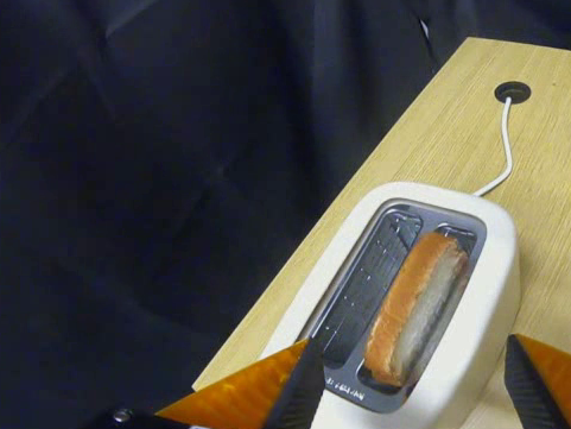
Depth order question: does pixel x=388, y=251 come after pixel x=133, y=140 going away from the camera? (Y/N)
N
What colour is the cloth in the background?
The cloth is a very dark navy or black.
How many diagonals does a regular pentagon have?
A regular pentagon has five diagonals.
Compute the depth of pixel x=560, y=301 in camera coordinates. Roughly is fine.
300 mm
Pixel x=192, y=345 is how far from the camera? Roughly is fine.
849 mm
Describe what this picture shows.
A white toaster with a piece of bread in one of its slots sits on a light wooden surface in front of a dark cloth, with orange and black gripper fingers at the bottom edge.
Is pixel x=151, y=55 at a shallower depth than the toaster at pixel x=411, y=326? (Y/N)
N
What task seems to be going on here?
Handling bread in a toaster
